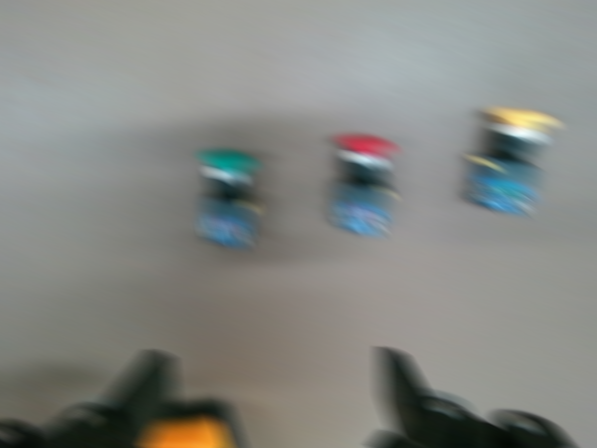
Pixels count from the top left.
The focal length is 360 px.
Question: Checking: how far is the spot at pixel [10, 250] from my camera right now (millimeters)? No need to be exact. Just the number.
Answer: 359

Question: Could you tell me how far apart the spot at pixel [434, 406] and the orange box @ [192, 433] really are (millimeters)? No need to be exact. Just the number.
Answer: 341

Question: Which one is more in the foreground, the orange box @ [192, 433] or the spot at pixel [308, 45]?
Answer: spot at pixel [308, 45]

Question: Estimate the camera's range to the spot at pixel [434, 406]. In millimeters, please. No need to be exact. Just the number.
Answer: 105

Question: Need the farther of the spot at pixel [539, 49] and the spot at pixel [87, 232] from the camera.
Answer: spot at pixel [87, 232]

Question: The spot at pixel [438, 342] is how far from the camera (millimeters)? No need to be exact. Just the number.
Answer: 366

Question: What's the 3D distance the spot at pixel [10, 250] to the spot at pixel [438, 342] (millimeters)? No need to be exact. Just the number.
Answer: 441

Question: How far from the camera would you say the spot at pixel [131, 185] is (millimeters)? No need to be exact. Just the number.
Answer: 330

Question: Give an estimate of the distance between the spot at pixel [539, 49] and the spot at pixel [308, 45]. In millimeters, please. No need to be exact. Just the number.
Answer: 178

